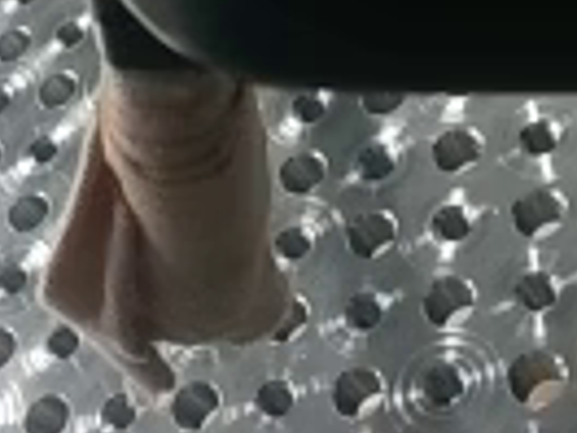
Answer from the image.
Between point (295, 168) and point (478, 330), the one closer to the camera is point (478, 330).
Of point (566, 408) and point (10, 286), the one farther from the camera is point (10, 286).
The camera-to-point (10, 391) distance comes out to 0.23 m.
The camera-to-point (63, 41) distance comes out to 0.28 m.
